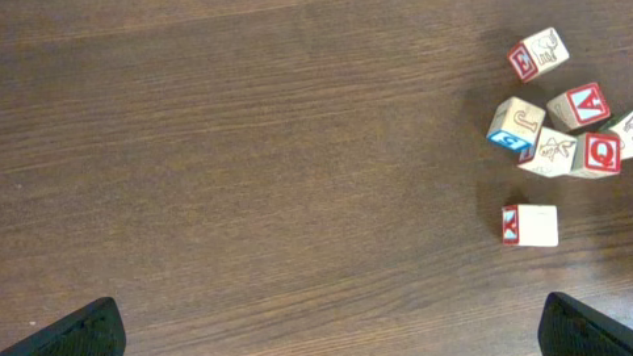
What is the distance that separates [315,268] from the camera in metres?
0.343

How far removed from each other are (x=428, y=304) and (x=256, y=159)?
0.597 ft

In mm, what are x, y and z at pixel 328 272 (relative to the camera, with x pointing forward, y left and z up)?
(343, -10, -75)

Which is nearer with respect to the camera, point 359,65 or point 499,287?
point 499,287

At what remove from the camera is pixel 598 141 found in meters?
0.327

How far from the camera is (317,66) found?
0.368 m

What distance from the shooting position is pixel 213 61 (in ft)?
1.209

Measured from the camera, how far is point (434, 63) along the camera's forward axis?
1.210 feet

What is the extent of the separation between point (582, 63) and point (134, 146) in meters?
0.398

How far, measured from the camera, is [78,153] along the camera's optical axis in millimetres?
356

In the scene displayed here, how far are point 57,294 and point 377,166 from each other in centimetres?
27.2

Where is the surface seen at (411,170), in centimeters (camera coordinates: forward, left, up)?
(35.5, -8.0, 0.7)

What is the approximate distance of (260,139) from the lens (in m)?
0.358

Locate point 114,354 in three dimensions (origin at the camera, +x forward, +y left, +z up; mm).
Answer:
(96, 44, -39)

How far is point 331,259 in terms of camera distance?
1.128 ft

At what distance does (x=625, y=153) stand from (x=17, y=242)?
493 millimetres

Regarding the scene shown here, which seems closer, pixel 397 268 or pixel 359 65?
pixel 397 268

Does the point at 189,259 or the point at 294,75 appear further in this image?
the point at 294,75

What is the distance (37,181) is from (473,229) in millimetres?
358

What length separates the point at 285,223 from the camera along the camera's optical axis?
13.71 inches

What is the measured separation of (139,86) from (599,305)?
0.424 m
